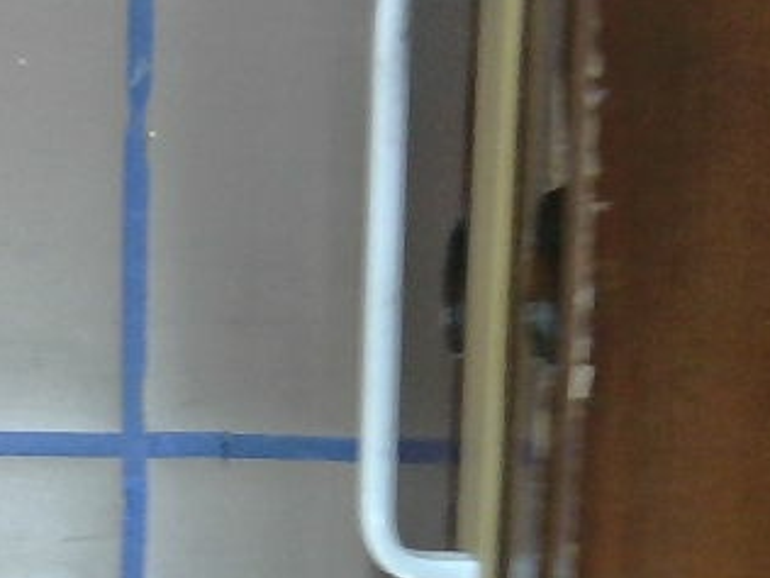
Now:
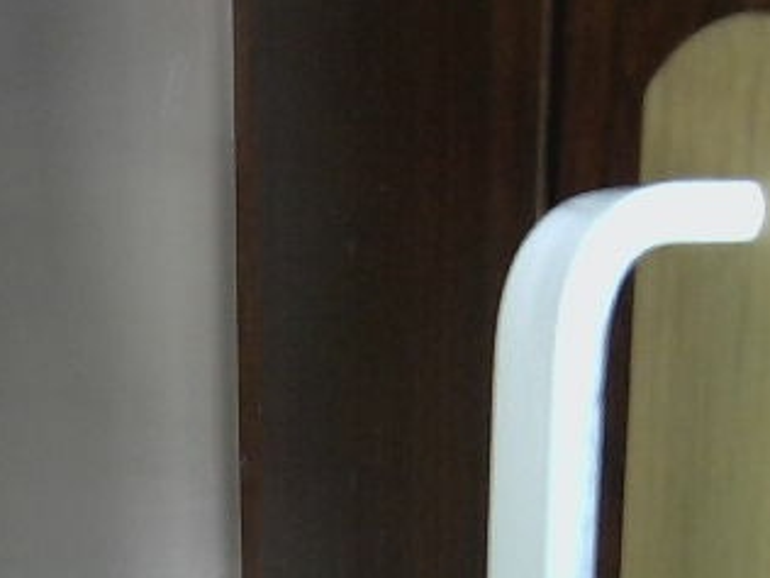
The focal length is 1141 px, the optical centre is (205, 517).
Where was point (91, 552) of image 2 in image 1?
[284, 263]
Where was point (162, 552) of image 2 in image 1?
[332, 270]
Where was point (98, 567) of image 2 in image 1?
[288, 274]
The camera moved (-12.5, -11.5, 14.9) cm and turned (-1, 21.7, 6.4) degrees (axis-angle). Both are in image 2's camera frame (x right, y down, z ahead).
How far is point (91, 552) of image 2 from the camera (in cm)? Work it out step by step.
In image 1: (284, 263)
Lens distortion: small
With the camera's turn undone = (284, 263) rotated by (1, -21.7, -6.4) degrees = (-192, 246)
Shift in y = 246 − 552 = -306 px
Pixels from centre = 246 − 517 = -271 px
Depth = (focal length × move down − pixels from centre × move ahead) / shift = (1141 × (-11.5) − (-271) × 14.9) / (-306) = (-13121.5 − (-4037.9)) / (-306) = -9083.6 / (-306) = 29.7 cm
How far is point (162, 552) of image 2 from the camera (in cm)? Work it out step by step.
In image 1: (332, 270)
Lens distortion: small
With the camera's turn undone = (332, 270) rotated by (1, -21.7, -6.4) degrees = (-139, 252)
Shift in x = -139 − 162 = -301 px
Pixels from centre = -139 − 205 = -344 px
Depth = (focal length × move right − pixels from centre × move ahead) / shift = (1141 × (-12.5) − (-344) × 14.9) / (-301) = (-14262.5 − (-5125.6)) / (-301) = -9136.9 / (-301) = 30.4 cm
